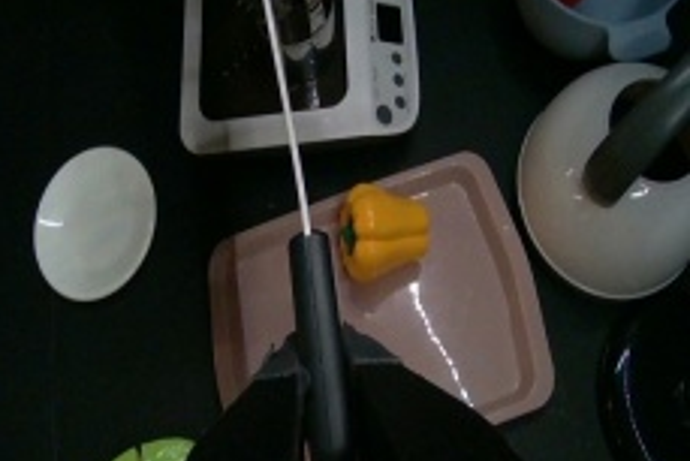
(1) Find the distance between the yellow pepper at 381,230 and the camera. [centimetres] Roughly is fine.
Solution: 31
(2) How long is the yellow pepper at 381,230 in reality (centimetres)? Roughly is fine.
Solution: 6
